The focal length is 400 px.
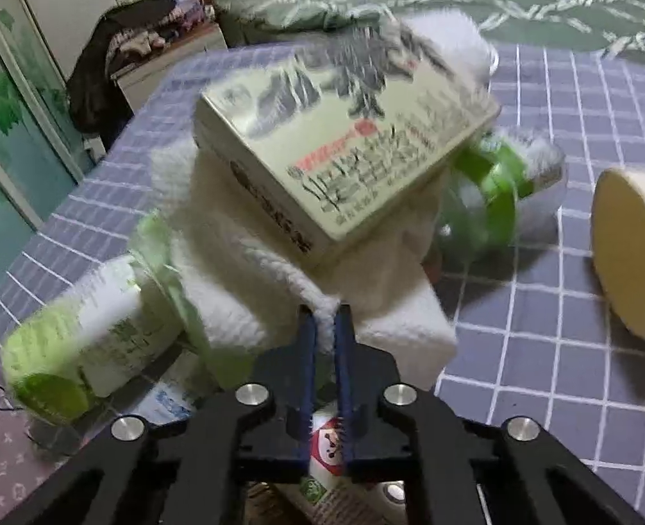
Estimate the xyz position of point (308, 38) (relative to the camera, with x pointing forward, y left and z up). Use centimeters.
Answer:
(110.0, 4.4, 70.1)

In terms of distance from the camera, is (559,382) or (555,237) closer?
(559,382)

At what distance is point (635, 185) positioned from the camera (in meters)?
0.131

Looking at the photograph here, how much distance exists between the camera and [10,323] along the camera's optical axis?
0.854 feet

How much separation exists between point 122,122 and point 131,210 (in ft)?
6.009

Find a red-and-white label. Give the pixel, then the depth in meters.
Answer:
[328, 446], 0.115 meters

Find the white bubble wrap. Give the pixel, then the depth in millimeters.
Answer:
(262,262), 130 millimeters

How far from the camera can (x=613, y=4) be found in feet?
2.616

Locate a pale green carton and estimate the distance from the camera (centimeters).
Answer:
(344, 147), 12.9 centimeters

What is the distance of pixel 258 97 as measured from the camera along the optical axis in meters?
0.129

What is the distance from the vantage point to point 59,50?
1.612 meters

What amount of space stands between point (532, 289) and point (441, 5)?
1.109 metres

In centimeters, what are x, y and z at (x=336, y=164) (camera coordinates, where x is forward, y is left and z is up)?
(12.6, -0.5, 3.2)

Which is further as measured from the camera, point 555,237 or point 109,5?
point 109,5

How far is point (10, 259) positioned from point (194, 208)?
2.856ft

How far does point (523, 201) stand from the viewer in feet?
0.569

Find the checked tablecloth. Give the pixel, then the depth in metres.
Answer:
[581, 378], 0.146 metres

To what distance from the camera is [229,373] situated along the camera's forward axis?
0.140 m

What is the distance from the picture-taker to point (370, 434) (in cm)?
7.3

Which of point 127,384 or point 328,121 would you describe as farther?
point 127,384

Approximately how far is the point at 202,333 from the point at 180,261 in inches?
1.17
